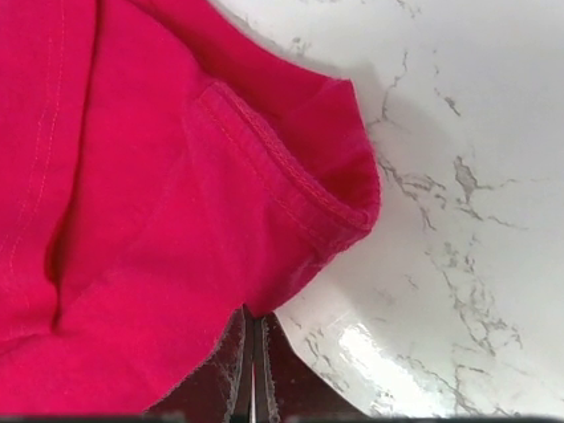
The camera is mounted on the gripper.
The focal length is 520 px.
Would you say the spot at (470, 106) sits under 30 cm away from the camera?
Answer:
Yes
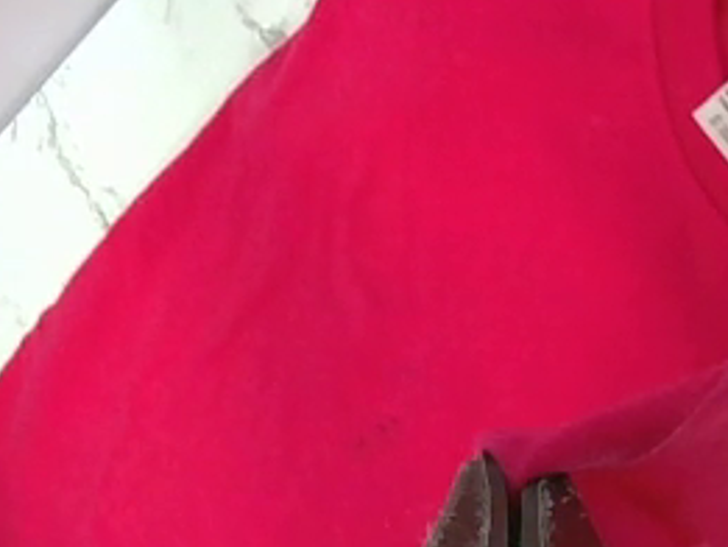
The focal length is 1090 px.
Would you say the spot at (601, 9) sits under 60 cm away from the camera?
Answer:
Yes
